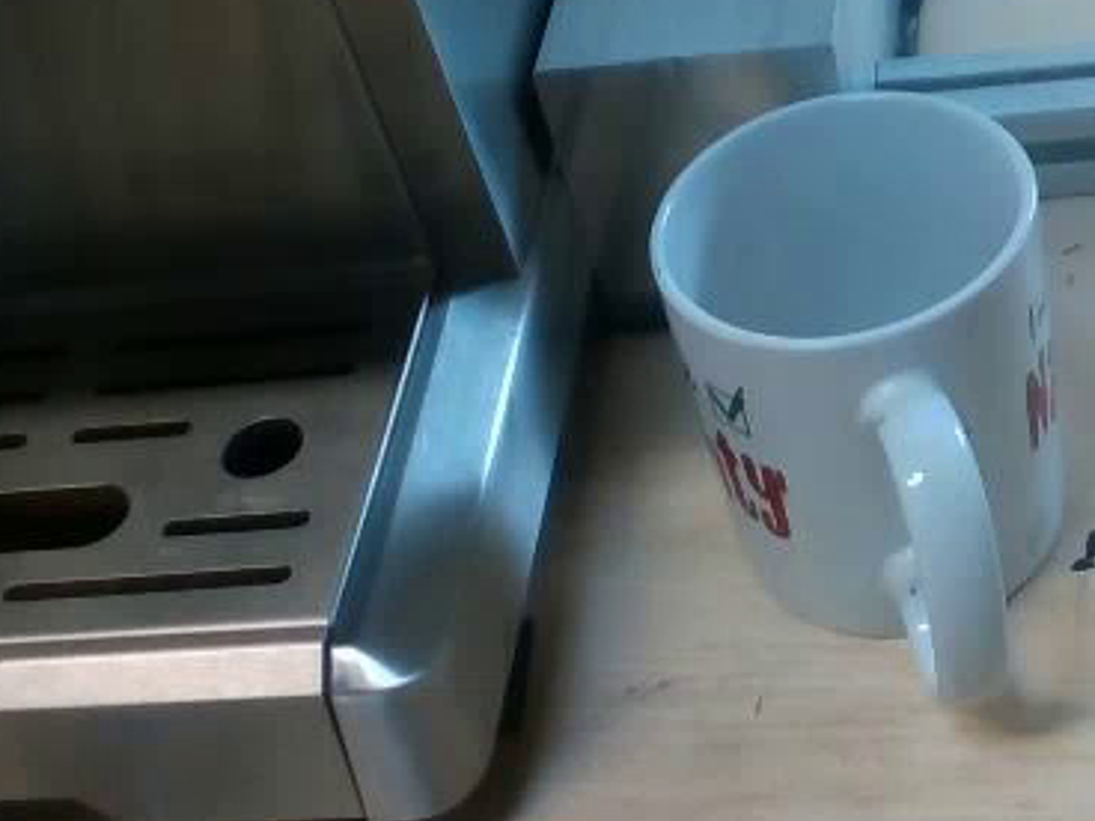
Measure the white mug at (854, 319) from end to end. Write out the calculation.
Real span ≈ 12.2 cm
Edge pixels: (833, 97), (885, 639)
Span in pixels = √((885 − 833)² + (639 − 97)²) = 544 px
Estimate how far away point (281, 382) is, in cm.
43.2
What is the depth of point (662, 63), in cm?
44.8
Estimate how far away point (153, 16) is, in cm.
40.2
